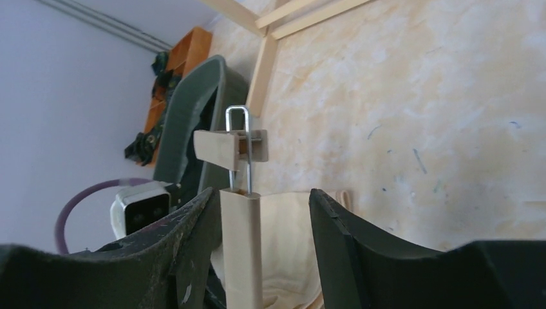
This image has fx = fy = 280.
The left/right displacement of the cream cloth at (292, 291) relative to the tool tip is 2.5 cm to the right.
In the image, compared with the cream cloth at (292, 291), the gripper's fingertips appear higher.
